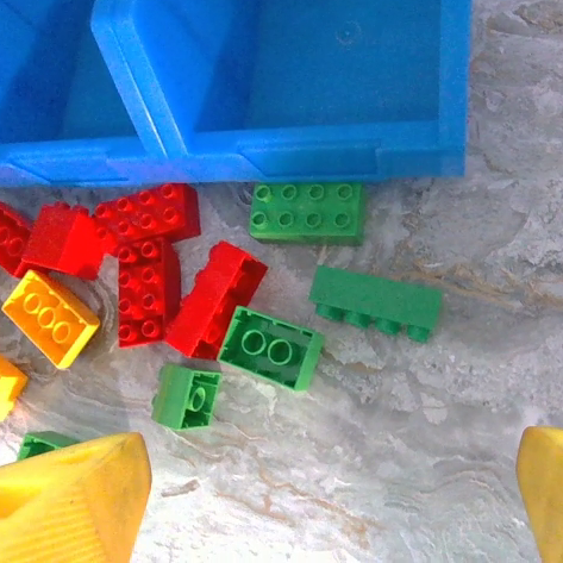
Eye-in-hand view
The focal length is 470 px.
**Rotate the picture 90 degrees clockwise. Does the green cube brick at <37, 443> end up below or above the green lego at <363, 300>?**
above

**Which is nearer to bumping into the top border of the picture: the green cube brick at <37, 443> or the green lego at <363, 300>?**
the green lego

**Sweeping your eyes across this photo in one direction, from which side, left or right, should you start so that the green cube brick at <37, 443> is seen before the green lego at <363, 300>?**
left

